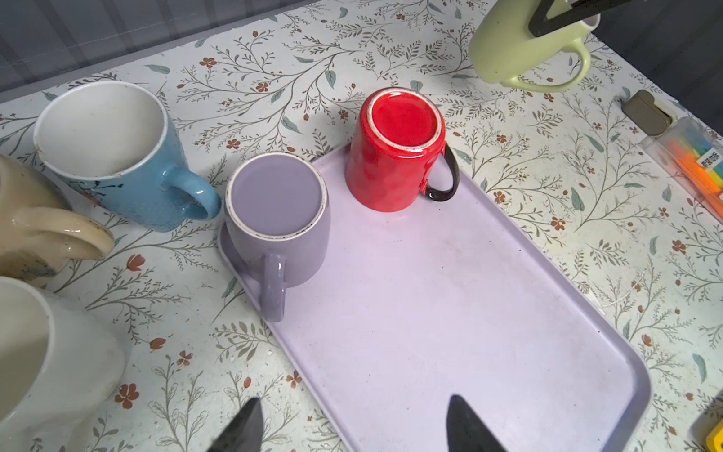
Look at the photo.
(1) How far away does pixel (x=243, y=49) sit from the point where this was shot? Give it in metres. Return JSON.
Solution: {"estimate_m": 0.41}
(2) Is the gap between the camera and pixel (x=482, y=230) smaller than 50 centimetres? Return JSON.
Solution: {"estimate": true}
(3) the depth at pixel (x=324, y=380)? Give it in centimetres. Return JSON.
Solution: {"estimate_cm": 25}
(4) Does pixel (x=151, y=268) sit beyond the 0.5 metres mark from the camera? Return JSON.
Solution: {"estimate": false}
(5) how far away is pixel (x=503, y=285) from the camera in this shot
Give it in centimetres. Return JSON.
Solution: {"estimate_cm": 32}
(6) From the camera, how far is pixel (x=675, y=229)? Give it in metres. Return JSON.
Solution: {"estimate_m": 0.40}
